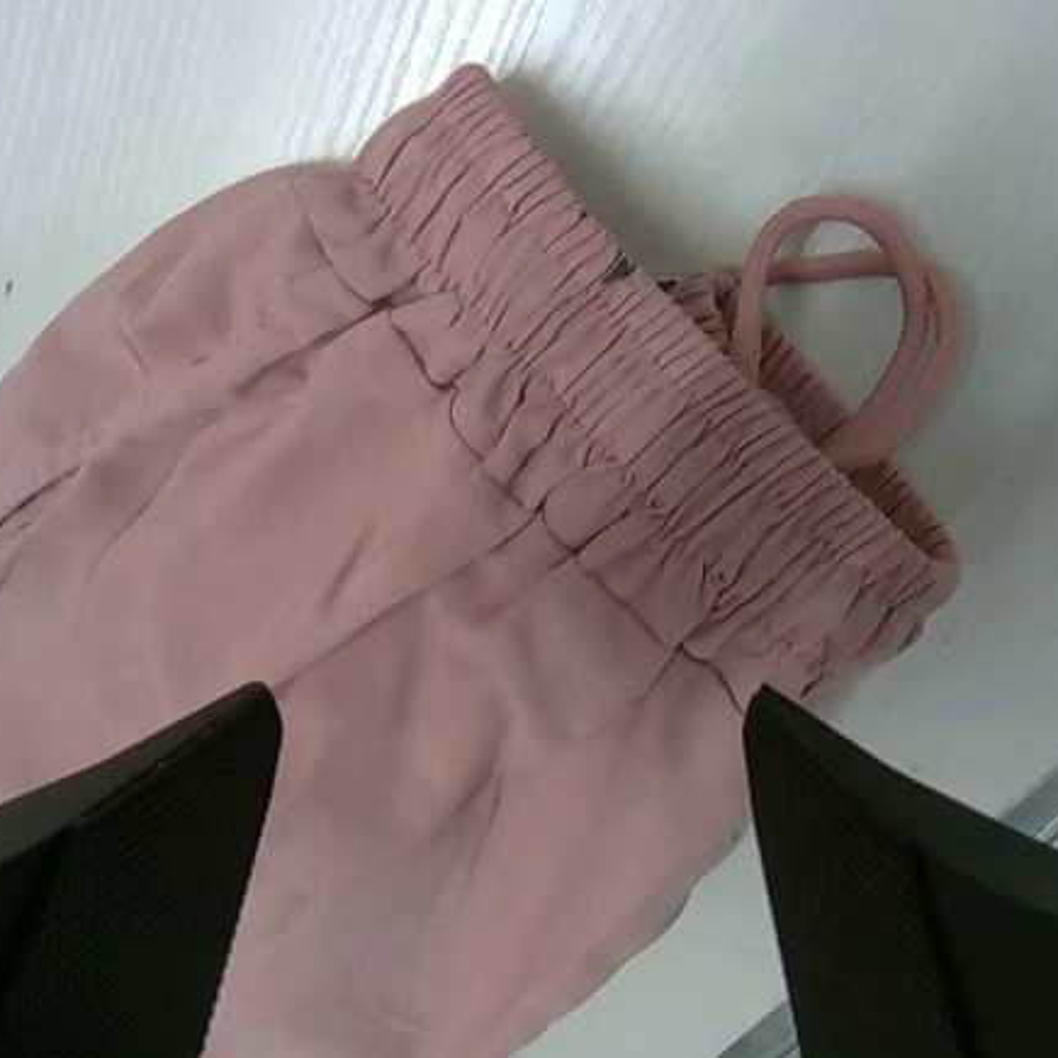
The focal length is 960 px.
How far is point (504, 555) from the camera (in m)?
0.207
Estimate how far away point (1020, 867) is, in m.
0.080
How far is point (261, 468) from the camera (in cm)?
22.1
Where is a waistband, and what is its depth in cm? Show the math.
Position in the image: (723, 460)
Edges: (412, 108), (859, 654)
Apparent span = sqrt((859 - 412)**2 + (654 - 108)**2) = 706 px
Real span ~ 14.1 cm
Distance = focal length * real span / apparent span = 960 * 14.1 / 706 = 19.2 cm
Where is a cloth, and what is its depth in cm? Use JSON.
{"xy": [378, 448], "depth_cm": 20.9}
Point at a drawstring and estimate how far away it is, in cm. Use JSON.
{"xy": [918, 375], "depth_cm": 20.3}
